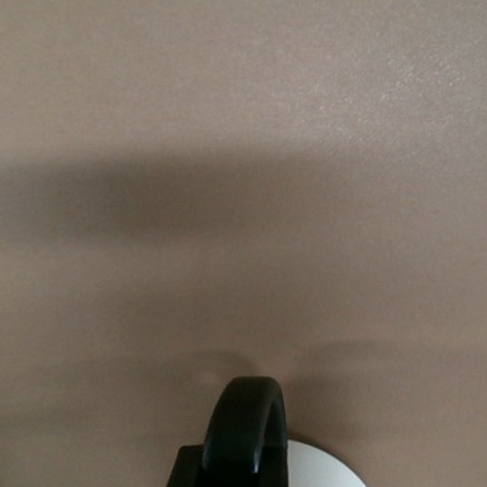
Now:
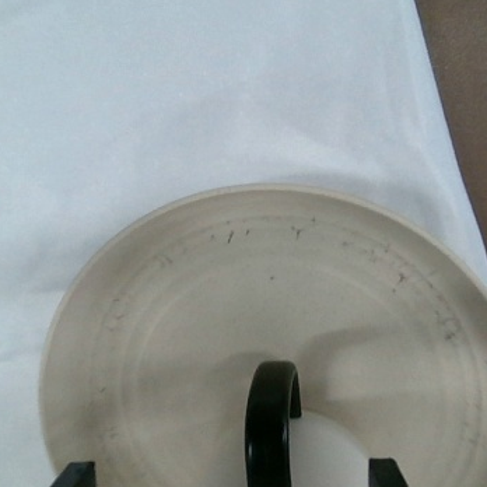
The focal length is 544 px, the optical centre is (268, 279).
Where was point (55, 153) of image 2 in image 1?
out of view
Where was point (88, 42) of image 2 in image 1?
out of view
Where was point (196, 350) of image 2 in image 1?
out of view
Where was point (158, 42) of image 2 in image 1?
out of view
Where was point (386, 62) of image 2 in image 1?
out of view
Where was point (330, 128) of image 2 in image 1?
out of view
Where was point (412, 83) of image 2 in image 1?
out of view
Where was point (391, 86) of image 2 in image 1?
out of view
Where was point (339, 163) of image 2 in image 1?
out of view
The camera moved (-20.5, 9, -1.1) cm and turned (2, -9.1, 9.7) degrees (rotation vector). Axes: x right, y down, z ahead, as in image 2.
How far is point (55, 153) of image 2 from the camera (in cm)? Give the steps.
Same point in image 1: out of view, so can't triangulate
Depth by eye ≈ 26.1 cm
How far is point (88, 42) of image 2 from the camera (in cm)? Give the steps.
Same point in image 1: out of view, so can't triangulate
Depth by eye ≈ 24.7 cm
